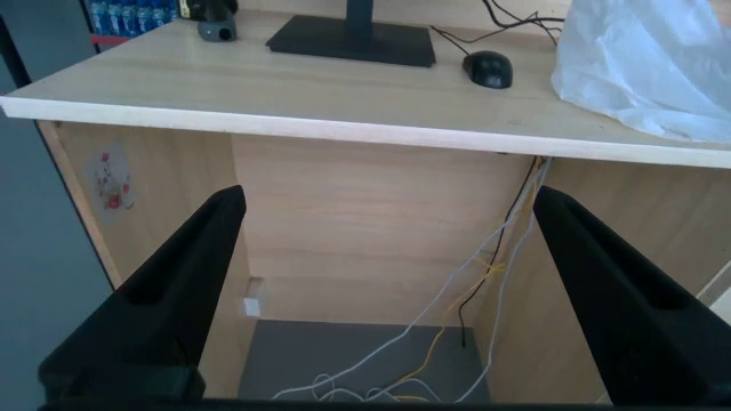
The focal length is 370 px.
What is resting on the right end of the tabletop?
A white plastic bag
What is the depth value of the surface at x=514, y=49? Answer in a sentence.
Measured from the camera, the surface at x=514, y=49 is 58.0 cm away.
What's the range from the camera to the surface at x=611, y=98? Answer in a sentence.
The camera sees the surface at x=611, y=98 at a depth of 38.5 cm.
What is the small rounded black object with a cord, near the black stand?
A computer mouse
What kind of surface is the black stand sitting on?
A pale wooden desk or counter
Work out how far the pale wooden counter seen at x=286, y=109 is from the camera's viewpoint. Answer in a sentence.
The camera sees the pale wooden counter seen at x=286, y=109 at a depth of 34.5 cm.
